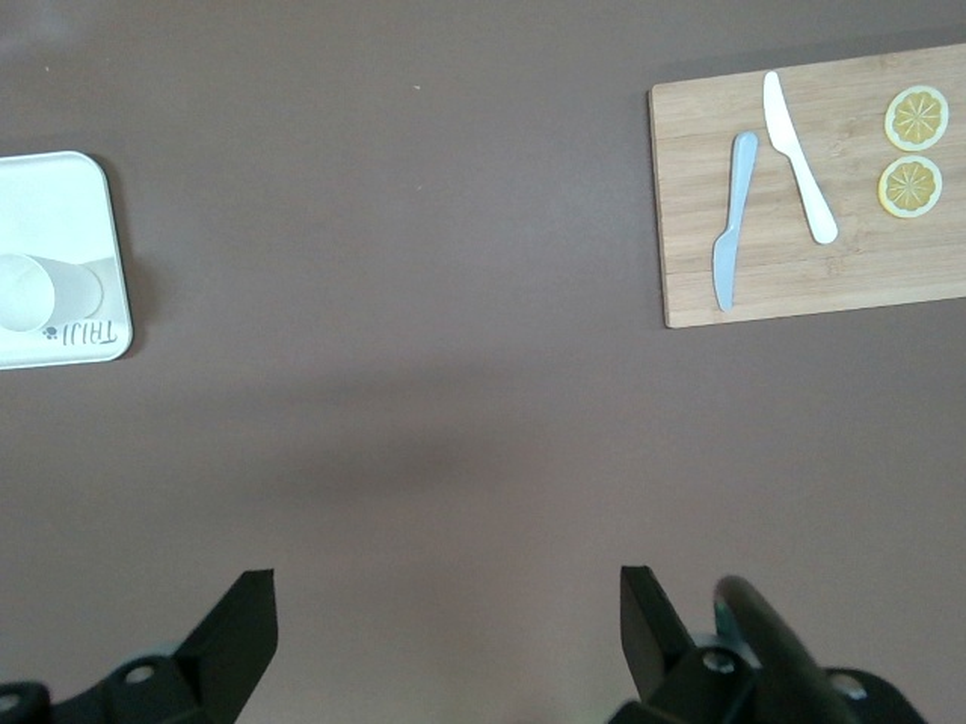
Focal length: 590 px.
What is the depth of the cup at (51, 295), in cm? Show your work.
Actual size ≈ 6.2 cm
Edge pixels: (51, 260), (51, 325)
Size in pixels = 325 - 260 = 65 px
Depth = focal length × actual size / size in pixels = 590 × 6.2 / 65 = 56.3 cm
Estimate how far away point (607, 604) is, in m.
0.660
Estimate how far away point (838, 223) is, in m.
0.578
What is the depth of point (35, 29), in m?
0.593
